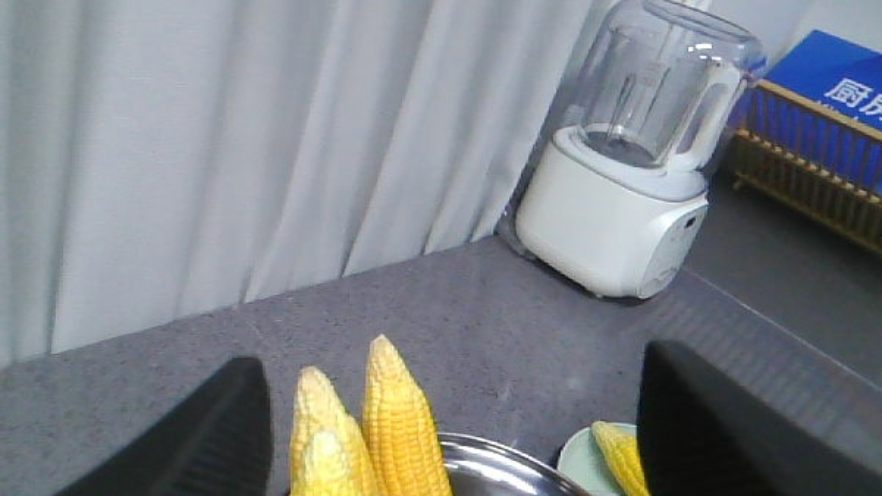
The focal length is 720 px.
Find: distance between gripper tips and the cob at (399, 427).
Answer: 29.2 centimeters.
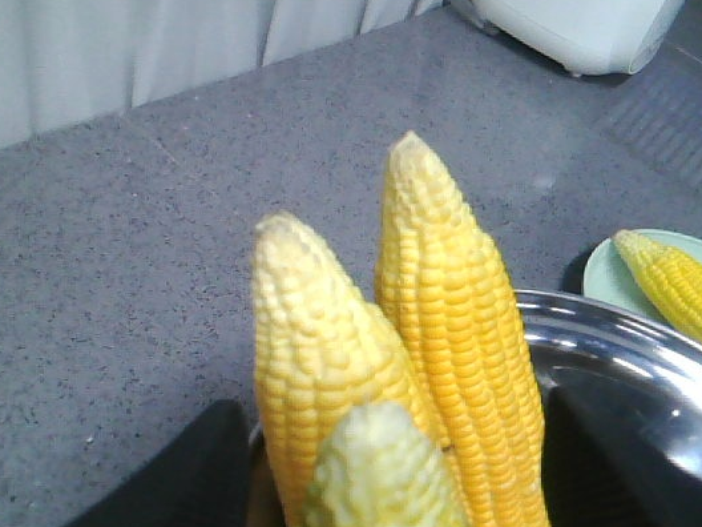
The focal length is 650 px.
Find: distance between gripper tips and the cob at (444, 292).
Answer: 6.8 centimeters.
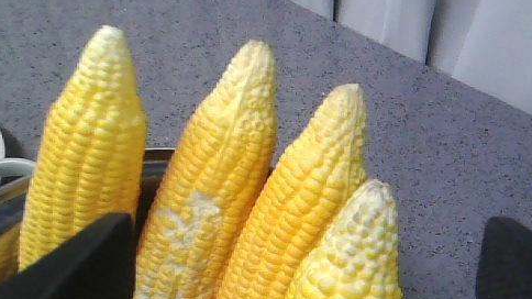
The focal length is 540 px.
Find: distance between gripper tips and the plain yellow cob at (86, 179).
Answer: 13.1 centimeters.
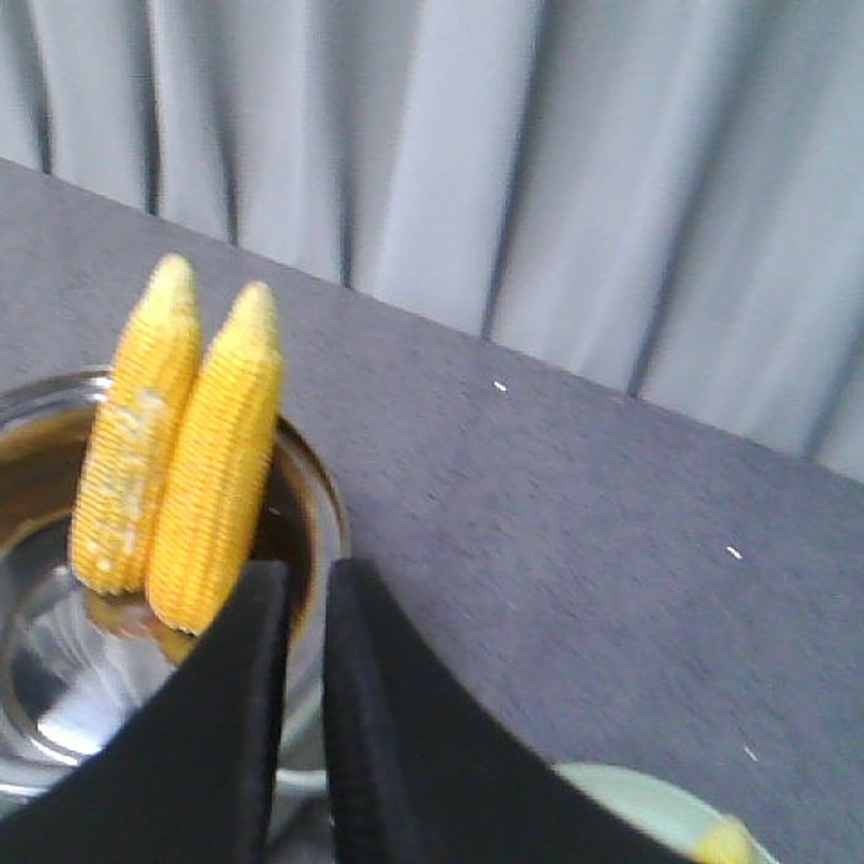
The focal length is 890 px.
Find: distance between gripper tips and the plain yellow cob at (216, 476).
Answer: 32.2 centimeters.
